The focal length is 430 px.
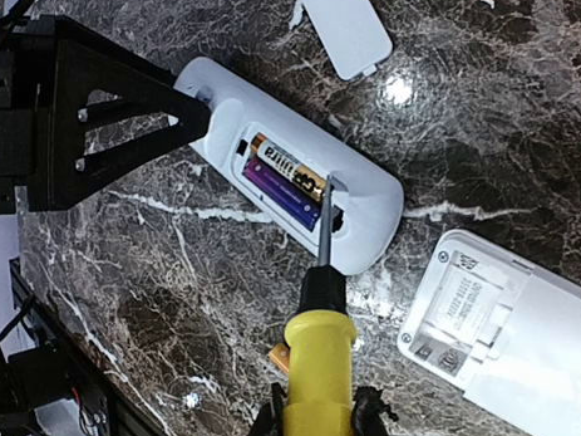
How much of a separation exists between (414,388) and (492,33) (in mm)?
148

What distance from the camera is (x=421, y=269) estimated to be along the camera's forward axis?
6.48 inches

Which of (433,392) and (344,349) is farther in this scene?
(433,392)

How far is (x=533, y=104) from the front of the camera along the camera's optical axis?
129 mm

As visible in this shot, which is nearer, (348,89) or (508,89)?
(508,89)

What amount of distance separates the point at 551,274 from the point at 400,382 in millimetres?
82

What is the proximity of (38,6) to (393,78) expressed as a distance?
45.1 cm

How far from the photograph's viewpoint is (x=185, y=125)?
18.9 centimetres

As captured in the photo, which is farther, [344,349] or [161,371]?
[161,371]

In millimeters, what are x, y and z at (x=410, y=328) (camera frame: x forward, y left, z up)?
(155, -45, -42)

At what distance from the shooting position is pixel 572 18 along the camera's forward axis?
11.5 centimetres

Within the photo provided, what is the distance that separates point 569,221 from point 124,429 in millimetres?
402

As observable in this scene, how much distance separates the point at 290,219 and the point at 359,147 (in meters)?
0.041

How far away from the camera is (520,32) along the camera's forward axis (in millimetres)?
127

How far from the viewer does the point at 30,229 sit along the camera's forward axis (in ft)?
1.470

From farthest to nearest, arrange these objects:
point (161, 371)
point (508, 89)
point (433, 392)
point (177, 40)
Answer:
point (161, 371) → point (177, 40) → point (433, 392) → point (508, 89)

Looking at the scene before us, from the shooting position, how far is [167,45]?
24.7 centimetres

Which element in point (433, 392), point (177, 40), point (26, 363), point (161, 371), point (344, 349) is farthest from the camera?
point (26, 363)

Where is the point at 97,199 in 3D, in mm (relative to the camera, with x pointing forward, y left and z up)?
(323, 156, 14)

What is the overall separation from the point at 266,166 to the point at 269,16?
7.8 cm

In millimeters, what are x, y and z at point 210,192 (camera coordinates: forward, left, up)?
(235, 44, 14)

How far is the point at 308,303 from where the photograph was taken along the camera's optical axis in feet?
0.368

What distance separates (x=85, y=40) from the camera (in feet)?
0.619
